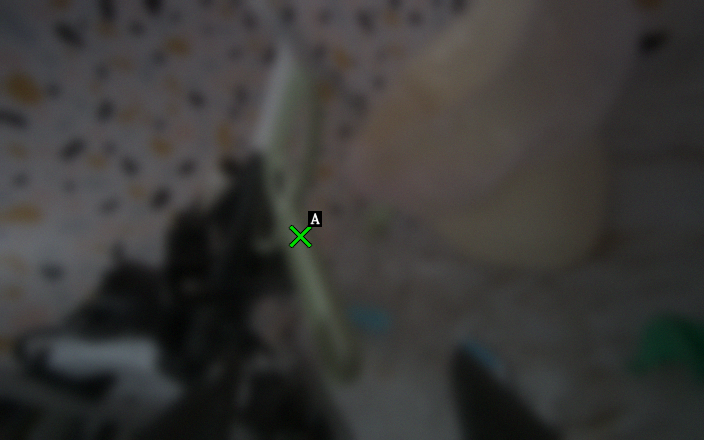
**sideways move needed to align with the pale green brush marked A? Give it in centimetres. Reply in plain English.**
1.9 centimeters to the left, roughly.

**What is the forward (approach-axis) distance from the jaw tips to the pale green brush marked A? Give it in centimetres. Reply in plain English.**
I'd say 3.4 centimeters.

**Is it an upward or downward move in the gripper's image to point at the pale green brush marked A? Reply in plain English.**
Go up to aim at the pale green brush marked A.

